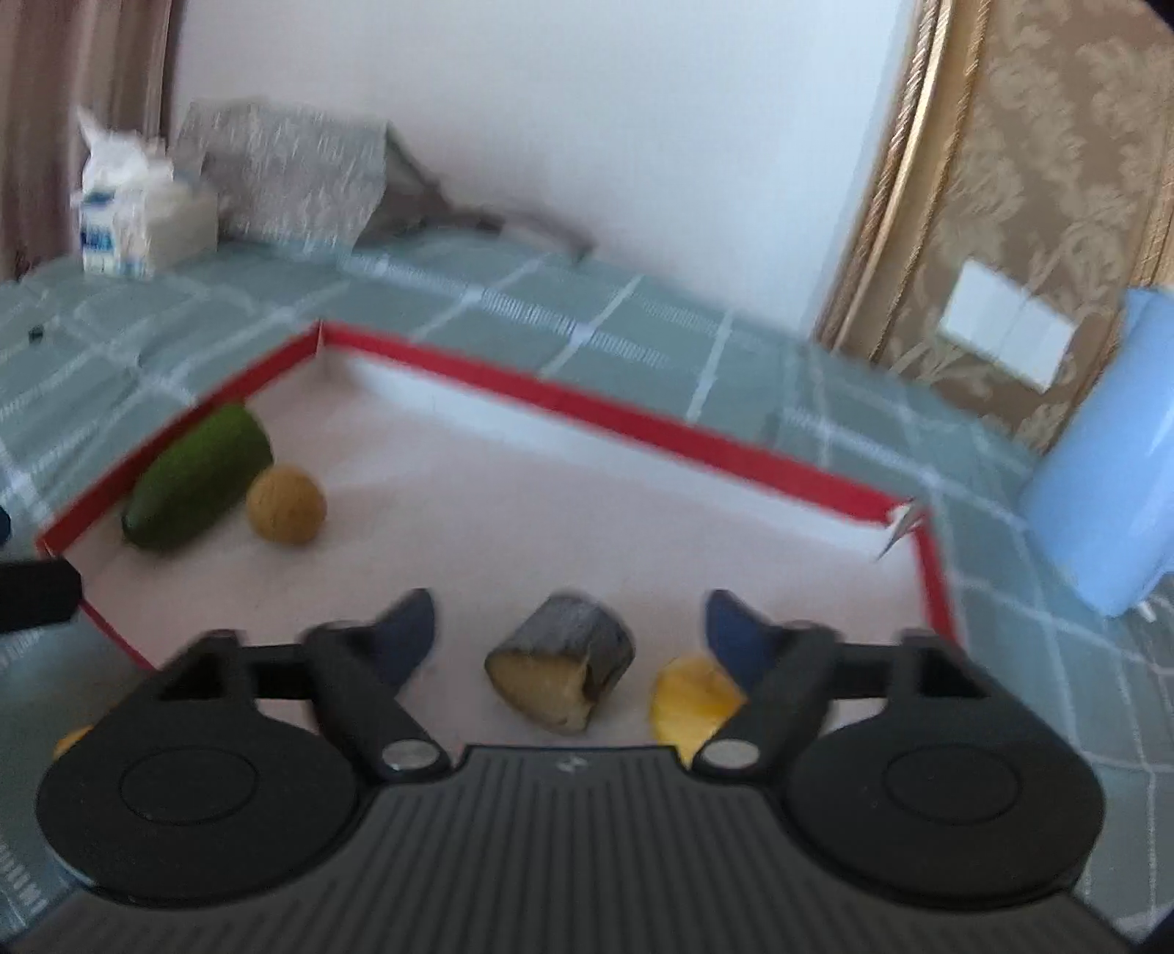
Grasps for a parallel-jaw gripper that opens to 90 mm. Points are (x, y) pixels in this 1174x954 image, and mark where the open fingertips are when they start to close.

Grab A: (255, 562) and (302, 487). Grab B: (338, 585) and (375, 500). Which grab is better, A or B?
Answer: A

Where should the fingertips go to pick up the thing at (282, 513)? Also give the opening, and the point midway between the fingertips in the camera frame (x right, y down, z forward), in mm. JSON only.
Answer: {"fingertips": [[226, 539], [354, 511]], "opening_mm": 53, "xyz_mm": [-107, 23, 190]}

